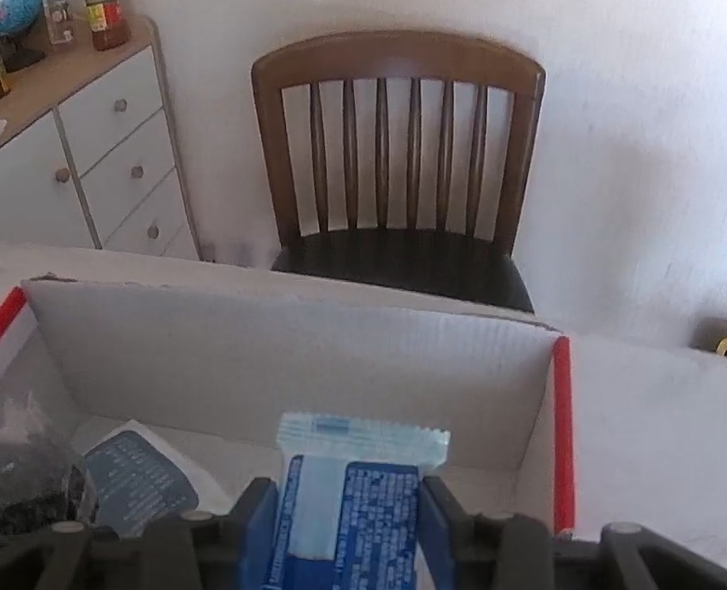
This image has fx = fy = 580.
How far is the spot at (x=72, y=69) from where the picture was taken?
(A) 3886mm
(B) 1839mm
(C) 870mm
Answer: (C)
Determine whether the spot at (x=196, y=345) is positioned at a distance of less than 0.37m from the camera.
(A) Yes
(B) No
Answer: (A)
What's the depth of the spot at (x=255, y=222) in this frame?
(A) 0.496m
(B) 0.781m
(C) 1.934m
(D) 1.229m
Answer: (D)
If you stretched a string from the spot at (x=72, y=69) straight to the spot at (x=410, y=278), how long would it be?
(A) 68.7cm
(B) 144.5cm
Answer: (A)
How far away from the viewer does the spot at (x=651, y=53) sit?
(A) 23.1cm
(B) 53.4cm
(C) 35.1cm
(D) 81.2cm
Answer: (D)
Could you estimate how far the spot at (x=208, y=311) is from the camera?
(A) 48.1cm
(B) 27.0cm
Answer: (B)
